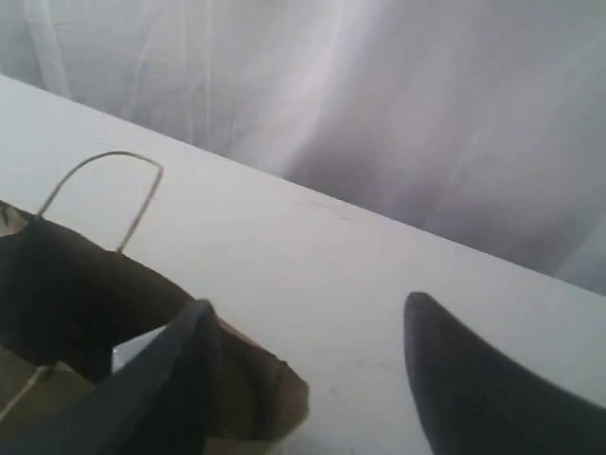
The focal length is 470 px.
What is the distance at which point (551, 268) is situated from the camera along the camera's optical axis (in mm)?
829

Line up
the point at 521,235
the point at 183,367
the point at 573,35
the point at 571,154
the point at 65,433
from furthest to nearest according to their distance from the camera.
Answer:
the point at 521,235 > the point at 571,154 > the point at 573,35 > the point at 183,367 > the point at 65,433

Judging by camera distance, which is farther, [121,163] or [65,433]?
[121,163]

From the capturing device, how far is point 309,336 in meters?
0.612

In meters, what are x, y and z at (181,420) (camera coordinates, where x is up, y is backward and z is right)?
(-0.040, -0.089, -0.023)

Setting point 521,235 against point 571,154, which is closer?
point 571,154

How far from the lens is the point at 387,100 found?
2.391 ft

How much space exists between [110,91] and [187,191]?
361 millimetres

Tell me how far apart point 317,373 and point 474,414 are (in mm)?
532

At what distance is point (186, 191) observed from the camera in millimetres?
750

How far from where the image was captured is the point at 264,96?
32.24 inches

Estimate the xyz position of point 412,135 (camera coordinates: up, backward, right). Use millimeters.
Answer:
(116, -754, 179)

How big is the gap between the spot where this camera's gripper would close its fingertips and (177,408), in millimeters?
42

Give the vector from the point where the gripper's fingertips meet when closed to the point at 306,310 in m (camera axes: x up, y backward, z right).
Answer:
(-0.107, -0.517, 0.005)

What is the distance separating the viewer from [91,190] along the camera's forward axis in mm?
717

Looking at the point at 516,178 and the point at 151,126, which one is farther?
the point at 151,126

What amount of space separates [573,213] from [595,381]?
25.1 cm

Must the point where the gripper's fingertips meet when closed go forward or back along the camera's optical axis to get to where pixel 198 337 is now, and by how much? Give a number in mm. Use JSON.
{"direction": "back", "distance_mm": 20}

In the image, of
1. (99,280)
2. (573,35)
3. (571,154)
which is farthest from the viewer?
(571,154)

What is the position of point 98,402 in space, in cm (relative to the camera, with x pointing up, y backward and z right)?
(-3.1, -7.5, -3.2)

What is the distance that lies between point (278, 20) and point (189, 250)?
37.3cm

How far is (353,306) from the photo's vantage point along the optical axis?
2.149ft

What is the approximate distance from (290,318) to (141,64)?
56.7cm

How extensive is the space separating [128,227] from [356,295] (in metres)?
0.344

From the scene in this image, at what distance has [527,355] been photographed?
0.648 metres

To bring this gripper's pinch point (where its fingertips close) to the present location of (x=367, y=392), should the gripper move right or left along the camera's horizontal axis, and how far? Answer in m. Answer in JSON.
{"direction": "right", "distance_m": 0.079}

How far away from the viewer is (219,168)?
803 millimetres
